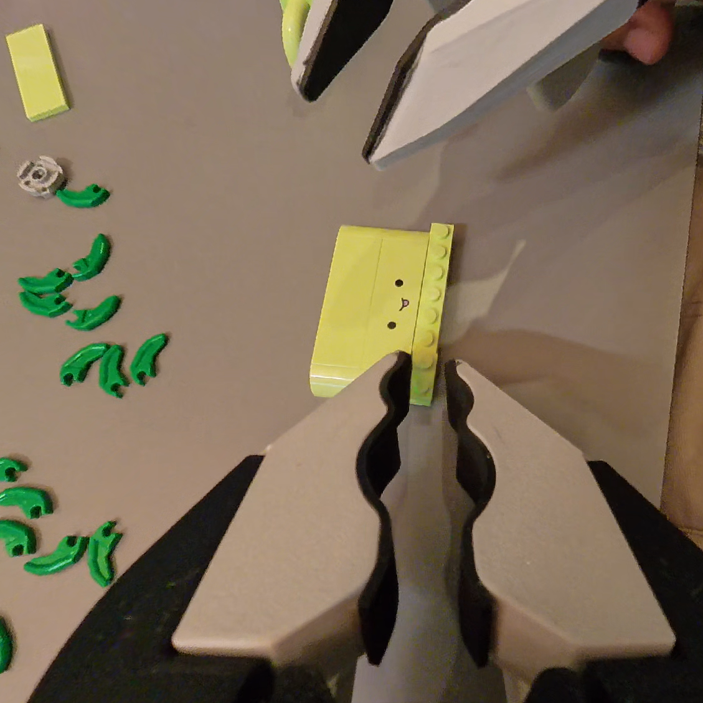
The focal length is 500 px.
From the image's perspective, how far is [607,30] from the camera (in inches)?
4.25

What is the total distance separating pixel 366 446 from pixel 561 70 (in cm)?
11.4

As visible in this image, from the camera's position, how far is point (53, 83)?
24.9 centimetres

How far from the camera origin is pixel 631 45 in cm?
16.7

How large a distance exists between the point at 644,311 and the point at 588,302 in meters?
0.019

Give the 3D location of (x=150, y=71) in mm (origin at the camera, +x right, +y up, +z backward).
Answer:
(-79, 114, -247)

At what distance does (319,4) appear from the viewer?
0.408 ft

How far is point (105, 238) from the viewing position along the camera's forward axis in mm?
214

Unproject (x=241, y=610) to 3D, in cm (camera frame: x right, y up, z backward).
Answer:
(-1.4, -3.6, -6.8)

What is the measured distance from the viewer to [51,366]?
19.9 centimetres

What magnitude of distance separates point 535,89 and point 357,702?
17.6 centimetres

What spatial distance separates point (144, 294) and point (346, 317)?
80mm

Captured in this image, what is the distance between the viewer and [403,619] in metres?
0.139

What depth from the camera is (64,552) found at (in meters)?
0.167

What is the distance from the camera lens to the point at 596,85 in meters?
0.201

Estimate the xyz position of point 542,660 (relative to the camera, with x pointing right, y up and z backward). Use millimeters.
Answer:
(26, -42, -59)
